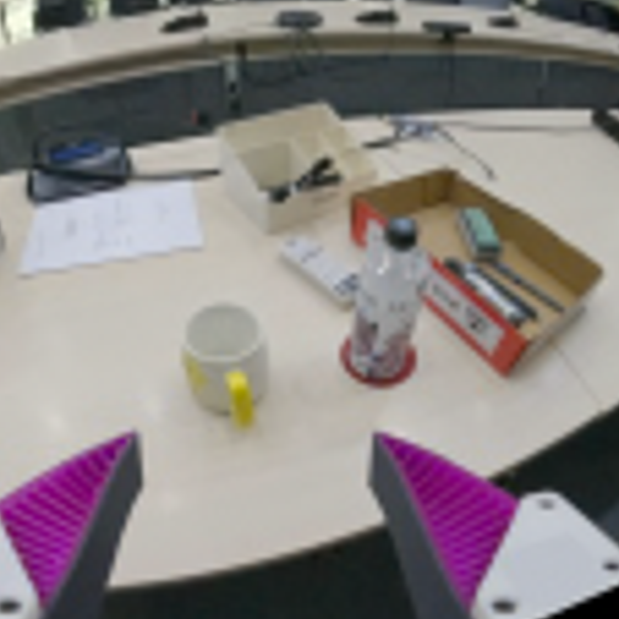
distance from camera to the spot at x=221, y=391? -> 0.472 m
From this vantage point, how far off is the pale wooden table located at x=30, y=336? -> 0.551 m
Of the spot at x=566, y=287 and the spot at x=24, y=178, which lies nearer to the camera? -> the spot at x=566, y=287
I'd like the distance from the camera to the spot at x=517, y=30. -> 2.276 m
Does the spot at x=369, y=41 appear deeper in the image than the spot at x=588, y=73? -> no
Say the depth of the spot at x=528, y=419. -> 0.506 m
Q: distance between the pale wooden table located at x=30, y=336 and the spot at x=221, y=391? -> 0.289 m
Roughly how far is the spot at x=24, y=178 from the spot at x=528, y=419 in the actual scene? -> 0.993 m
